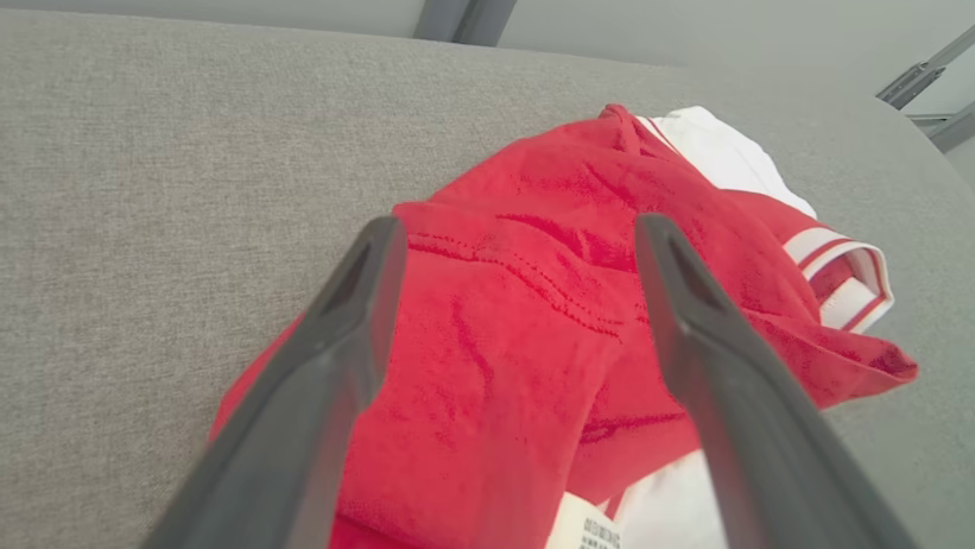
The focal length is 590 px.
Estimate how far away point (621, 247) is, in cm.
23.9
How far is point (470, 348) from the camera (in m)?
0.166
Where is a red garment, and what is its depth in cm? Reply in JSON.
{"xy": [525, 412], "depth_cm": 15.8}
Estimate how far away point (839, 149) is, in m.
0.489
